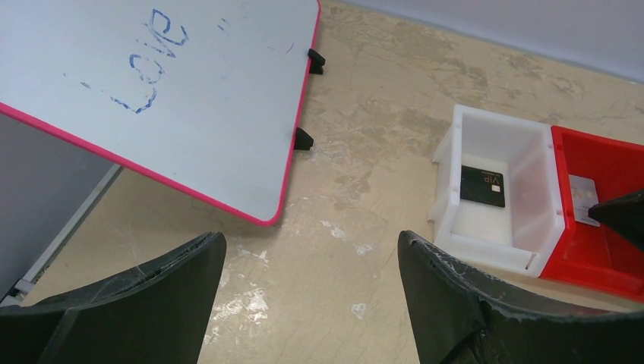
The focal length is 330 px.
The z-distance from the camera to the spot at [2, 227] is 0.340 m.
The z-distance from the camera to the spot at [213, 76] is 0.350 m.
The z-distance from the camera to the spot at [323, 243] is 0.387 m.
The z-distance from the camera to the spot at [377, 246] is 0.390 m.
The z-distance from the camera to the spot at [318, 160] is 0.443 m.
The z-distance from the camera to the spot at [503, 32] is 0.599 m.
